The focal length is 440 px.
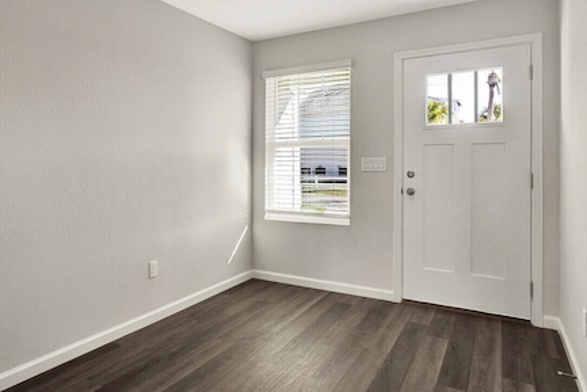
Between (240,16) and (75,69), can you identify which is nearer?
(75,69)

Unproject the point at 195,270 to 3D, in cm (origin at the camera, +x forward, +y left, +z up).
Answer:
(367, 84, -63)

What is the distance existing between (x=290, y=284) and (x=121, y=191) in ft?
6.68

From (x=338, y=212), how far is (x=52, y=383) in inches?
104

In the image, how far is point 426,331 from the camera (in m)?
3.27

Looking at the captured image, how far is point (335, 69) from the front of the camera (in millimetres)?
4032

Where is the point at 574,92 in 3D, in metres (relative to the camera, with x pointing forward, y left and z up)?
(2.66, -1.59, 0.60)

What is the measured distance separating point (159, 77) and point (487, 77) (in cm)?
253

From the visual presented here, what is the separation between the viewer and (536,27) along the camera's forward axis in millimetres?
3319

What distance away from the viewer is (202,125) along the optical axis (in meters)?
3.67

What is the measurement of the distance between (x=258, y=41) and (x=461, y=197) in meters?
2.42

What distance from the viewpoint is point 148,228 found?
124 inches

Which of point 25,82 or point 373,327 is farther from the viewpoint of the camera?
point 373,327

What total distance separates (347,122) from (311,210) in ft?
2.97

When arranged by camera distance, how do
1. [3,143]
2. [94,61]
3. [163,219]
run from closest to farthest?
1. [3,143]
2. [94,61]
3. [163,219]

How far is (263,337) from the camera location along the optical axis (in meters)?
3.07

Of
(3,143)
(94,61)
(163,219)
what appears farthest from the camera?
(163,219)

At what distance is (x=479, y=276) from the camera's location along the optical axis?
3.62 meters

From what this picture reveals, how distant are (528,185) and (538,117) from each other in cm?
50

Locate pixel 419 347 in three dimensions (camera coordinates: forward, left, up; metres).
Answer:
(3.00, -0.79, -0.97)

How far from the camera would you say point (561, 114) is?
3.16 metres

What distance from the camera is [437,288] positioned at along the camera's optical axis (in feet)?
12.4

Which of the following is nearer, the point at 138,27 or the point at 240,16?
the point at 138,27
